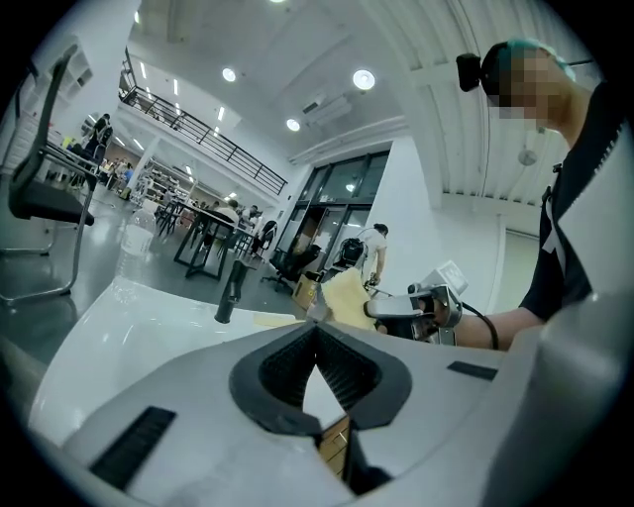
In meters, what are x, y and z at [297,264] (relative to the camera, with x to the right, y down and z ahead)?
(-0.350, 0.277, 2.731)

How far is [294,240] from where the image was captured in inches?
197.28

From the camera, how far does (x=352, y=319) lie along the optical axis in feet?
0.630

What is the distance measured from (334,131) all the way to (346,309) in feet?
20.646

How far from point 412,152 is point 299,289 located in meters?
3.842

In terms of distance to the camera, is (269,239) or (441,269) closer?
(441,269)

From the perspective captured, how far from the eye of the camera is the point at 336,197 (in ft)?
14.760

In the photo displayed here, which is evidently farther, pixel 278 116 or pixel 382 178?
pixel 278 116

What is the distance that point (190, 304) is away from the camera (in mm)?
318

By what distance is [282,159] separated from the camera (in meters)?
5.928

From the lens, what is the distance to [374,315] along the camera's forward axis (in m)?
0.187

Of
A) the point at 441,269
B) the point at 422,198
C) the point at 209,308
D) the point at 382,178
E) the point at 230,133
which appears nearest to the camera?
the point at 441,269

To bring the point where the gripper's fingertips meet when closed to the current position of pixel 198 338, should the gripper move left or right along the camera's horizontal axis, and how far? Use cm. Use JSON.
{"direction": "left", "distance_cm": 28.0}

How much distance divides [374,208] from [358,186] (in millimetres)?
1372

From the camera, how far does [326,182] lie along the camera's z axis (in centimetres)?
519.4

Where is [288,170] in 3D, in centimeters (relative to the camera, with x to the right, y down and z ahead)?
(-126.9, -361.5, 629.1)

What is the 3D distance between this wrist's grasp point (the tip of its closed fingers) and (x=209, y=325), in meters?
0.372

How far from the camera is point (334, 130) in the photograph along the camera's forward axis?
4.579 m

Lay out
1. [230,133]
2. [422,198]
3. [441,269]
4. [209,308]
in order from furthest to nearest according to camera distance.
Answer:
[230,133]
[422,198]
[209,308]
[441,269]

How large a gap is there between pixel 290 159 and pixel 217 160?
3111 millimetres

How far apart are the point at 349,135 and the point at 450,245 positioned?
4.354 m

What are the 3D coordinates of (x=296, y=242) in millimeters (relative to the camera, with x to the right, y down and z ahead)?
(-669, -263, 4964)

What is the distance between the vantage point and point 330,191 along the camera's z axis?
15.842ft

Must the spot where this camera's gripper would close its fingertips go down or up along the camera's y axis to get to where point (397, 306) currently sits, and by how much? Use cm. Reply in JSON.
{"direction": "down", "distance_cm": 2.6}

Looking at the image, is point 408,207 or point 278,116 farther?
point 278,116

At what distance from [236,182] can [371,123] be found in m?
5.046

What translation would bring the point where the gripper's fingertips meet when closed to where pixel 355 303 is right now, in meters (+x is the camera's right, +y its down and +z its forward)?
(0.047, 0.023, 0.092)
